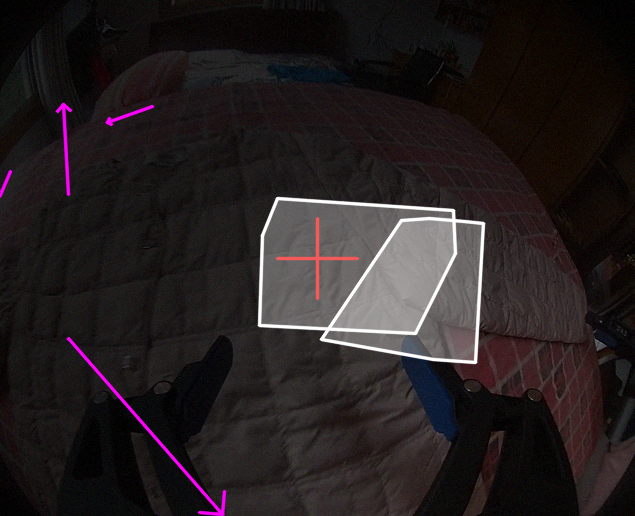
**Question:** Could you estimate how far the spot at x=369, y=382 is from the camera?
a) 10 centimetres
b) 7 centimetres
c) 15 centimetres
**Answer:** c)

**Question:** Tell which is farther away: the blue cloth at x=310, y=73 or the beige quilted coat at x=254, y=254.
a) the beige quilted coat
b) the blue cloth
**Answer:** b)

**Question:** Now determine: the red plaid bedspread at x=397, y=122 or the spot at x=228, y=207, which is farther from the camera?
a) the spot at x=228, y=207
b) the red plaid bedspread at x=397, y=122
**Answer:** b)

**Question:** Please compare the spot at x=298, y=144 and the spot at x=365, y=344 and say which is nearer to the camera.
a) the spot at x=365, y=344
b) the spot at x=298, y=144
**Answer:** a)

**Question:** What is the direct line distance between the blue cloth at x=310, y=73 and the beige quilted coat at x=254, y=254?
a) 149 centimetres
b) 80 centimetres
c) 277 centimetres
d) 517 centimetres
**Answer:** a)

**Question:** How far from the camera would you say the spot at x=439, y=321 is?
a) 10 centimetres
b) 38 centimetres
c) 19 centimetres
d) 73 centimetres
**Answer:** c)

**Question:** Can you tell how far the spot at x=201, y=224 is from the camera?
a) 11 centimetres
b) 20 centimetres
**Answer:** b)

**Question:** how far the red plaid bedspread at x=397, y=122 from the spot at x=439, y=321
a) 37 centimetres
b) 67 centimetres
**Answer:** a)

